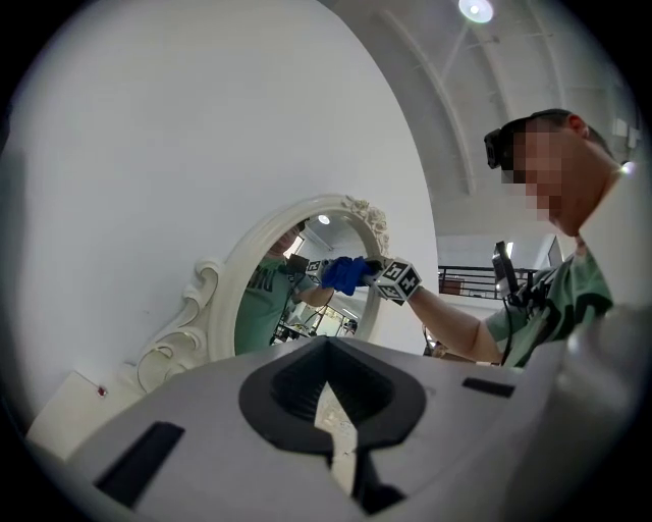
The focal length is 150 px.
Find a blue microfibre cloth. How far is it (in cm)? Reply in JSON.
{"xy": [342, 276], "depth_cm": 45.0}
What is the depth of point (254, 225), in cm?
30.1
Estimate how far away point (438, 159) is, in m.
3.38
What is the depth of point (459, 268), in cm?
336.9
